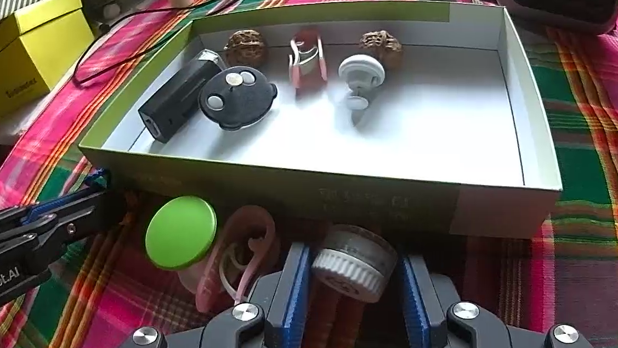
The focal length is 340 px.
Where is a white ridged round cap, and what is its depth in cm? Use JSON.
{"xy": [353, 272], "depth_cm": 10.2}
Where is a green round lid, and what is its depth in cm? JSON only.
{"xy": [181, 232], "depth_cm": 11.5}
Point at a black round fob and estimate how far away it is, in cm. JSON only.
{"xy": [238, 96], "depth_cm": 18.4}
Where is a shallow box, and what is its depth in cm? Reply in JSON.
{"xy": [299, 186], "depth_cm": 12.4}
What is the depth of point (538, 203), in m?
0.10
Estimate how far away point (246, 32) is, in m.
0.21
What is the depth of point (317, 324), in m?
0.12
